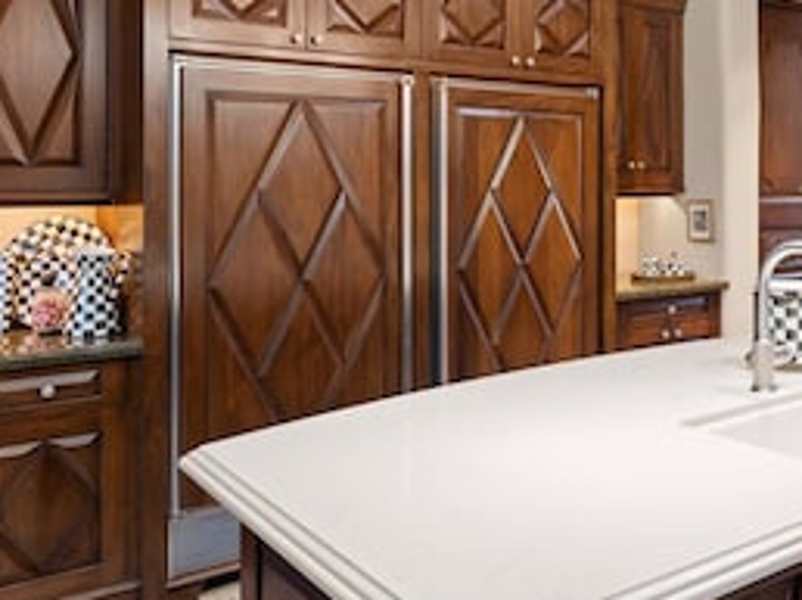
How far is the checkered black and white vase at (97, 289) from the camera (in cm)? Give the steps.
Opposite edges: (93, 247), (93, 342)
Real size ≈ 31.5 cm
Apparent size = 342 − 247 = 95 px
Focal length ≈ 920 px
Distance = focal length × real size ÷ apparent size = 920 × 31.5 ÷ 95 = 305.1 cm
